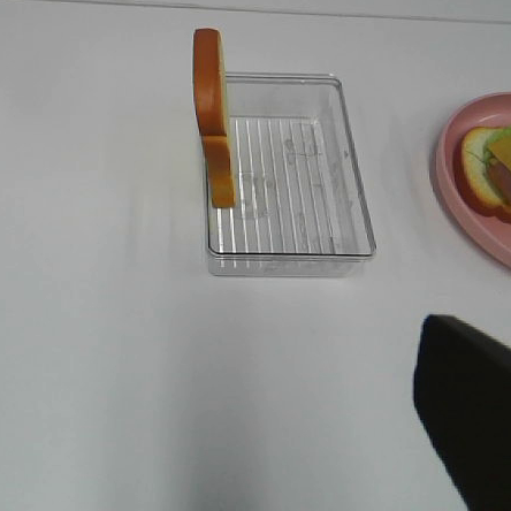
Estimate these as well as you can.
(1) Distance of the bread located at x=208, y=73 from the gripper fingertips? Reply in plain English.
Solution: The Euclidean distance from the gripper fingertips to the bread located at x=208, y=73 is 0.338 m.
